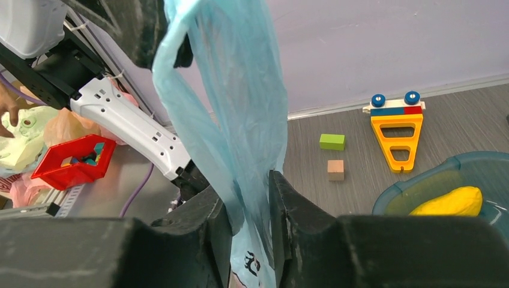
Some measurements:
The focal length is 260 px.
(1) Would telling the robot to swing its gripper leftward in the camera frame send it toward it or away from it, with respect to the yellow fruit at (460, 203)?
Solution: away from it
(2) To move the yellow fruit at (460, 203) toward the middle of the image, do I slide it right or left?
Solution: left
